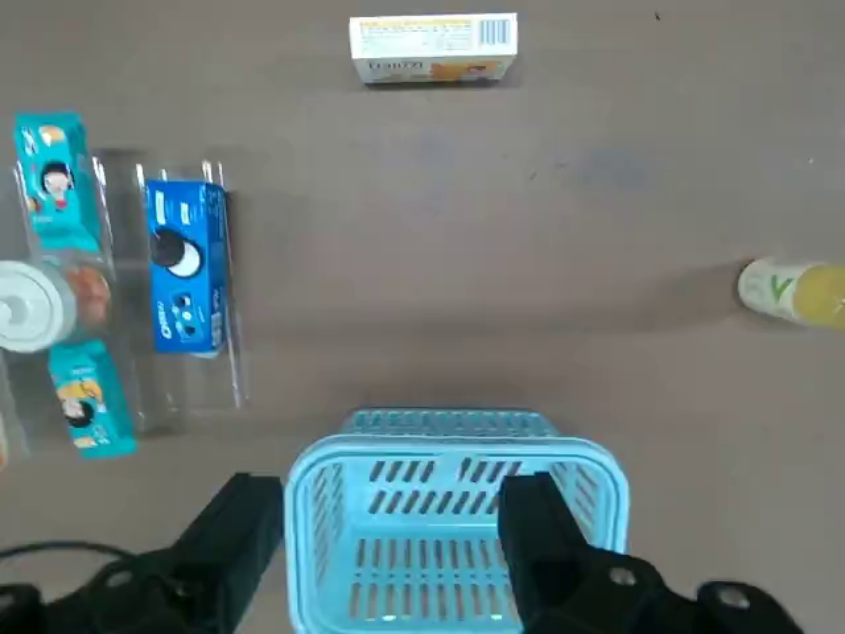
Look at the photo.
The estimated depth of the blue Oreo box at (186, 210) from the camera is 50.9 cm.
